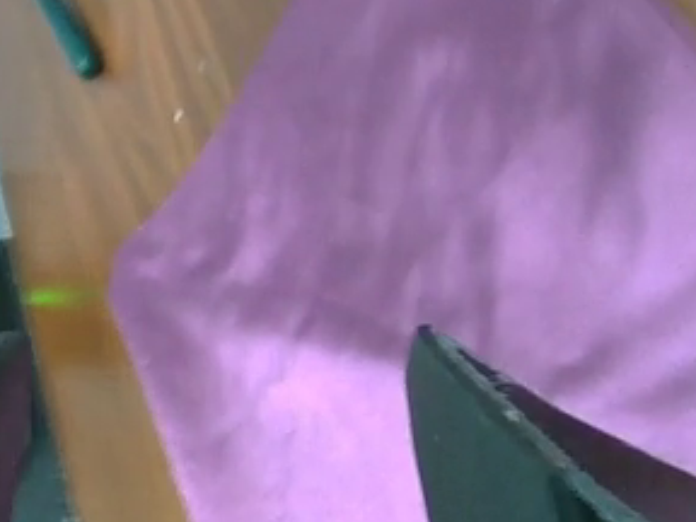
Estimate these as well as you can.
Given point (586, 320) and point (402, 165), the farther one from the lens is point (402, 165).
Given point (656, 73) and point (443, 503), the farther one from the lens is point (656, 73).
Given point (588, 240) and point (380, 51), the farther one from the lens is point (380, 51).
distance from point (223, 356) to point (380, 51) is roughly 14 centimeters
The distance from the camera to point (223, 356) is 37 centimeters.
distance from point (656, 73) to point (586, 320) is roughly 6 centimeters
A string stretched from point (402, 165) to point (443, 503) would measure 18 centimeters.
